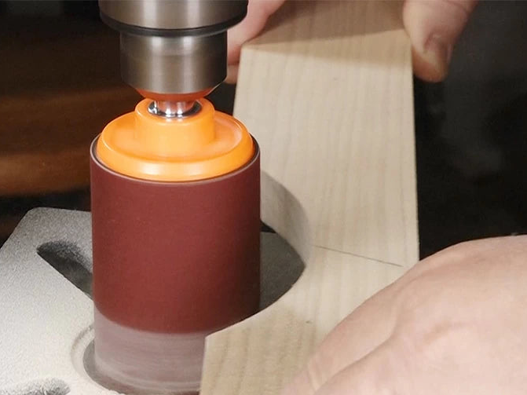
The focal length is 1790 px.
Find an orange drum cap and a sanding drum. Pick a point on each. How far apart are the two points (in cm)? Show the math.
Orange drum cap: pixel (174, 144), depth ≈ 54.3 cm
Sanding drum: pixel (170, 243), depth ≈ 54.3 cm
Difference across the image ≈ 3.0 cm
Depth difference = 54.3 - 54.3 = 0.0 cm
Straight-line distance = √(difference across the image² + depth difference²) = √(3.0² + 0.0²) = 3.0 cm
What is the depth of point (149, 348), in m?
0.563
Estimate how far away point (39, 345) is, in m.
0.587
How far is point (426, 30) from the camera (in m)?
0.772
